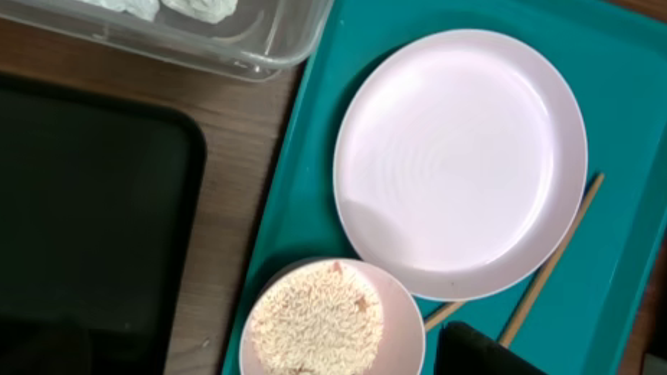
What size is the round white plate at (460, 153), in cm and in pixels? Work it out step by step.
Actual size ≈ 18.7 cm
Edge pixels: (460, 31), (460, 299)
Size in pixels = 299 - 31 = 268 px
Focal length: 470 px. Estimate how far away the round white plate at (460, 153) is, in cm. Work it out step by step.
Depth = focal length · actual size / size in pixels = 470 · 18.7 / 268 = 32.8 cm
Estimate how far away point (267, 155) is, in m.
0.321
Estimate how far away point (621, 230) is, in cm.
36.5
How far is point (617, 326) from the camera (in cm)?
36.4
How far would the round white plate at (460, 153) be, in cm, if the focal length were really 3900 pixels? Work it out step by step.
Depth = focal length · actual size / size in pixels = 3900 · 18.7 / 268 = 272.1 cm
